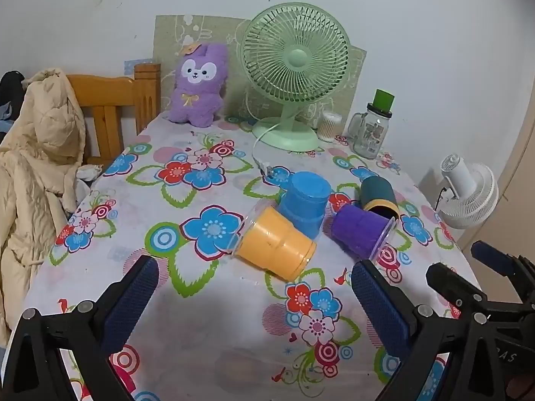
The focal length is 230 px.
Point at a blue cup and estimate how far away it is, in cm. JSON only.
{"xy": [304, 203], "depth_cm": 27.0}
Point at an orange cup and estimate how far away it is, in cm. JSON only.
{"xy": [275, 243], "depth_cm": 23.2}
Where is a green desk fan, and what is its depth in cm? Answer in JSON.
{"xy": [294, 74], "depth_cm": 39.2}
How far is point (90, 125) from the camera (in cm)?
62.3
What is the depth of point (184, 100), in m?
0.522
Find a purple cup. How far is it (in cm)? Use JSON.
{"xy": [363, 231], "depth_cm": 27.6}
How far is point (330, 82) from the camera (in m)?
0.409
